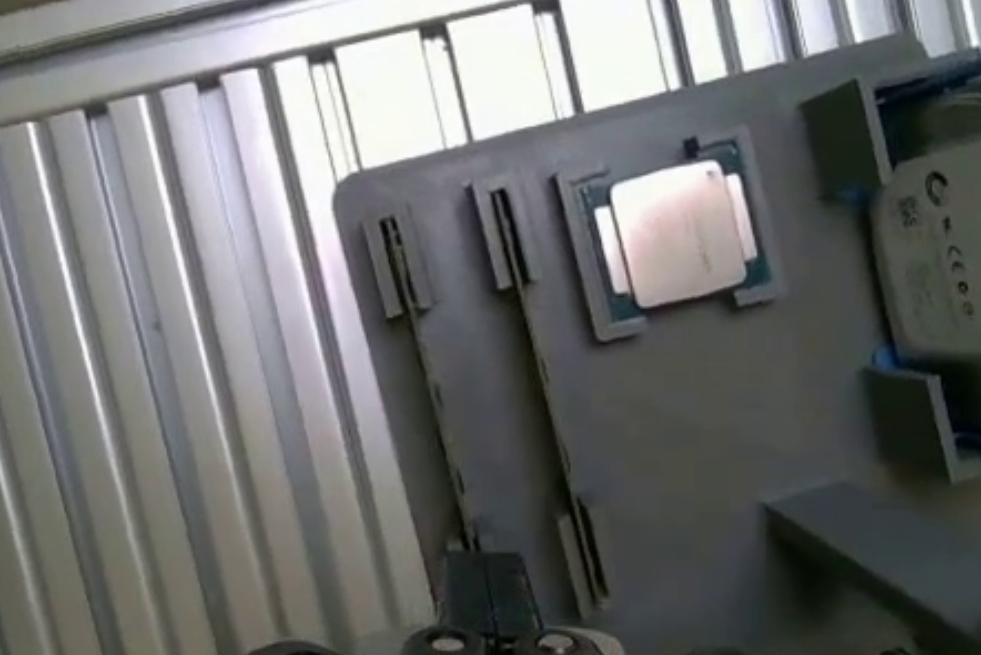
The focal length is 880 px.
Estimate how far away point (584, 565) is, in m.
0.284
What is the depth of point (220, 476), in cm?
30.6
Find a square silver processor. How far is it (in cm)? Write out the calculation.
Position in the image: (673, 227)
Opposite edges: (605, 252), (749, 216)
Span in pixels = √((749 − 605)² + (252 − 216)²) = 148 px
Real span ≈ 4.9 cm
Depth = focal length × real span / span in pixels = 880 × 4.9 / 148 = 29.1 cm
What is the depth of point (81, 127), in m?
0.303
